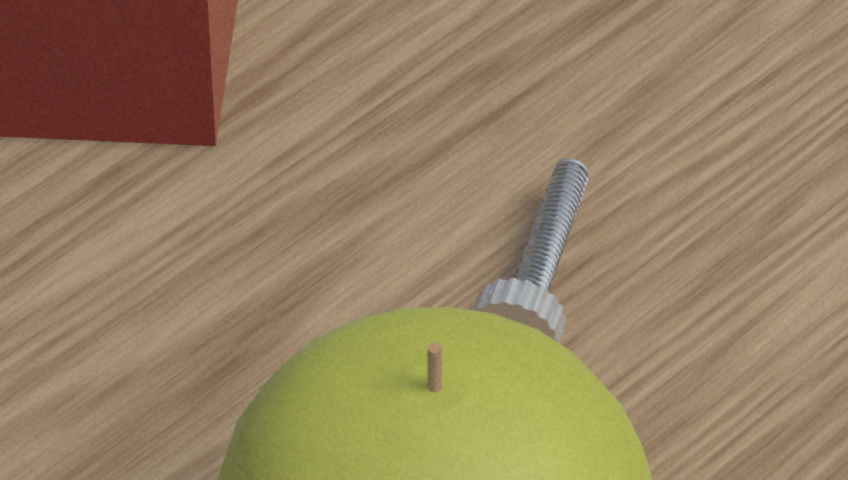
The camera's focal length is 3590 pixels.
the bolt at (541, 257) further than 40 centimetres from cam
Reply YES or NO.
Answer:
YES
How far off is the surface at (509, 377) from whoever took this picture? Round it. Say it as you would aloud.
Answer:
Sixty-four centimetres
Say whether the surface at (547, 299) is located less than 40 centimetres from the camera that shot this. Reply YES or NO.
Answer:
NO
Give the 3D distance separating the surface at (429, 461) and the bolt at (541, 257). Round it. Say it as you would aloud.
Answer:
Thirteen centimetres
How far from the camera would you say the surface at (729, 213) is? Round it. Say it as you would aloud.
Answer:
Seventy-seven centimetres
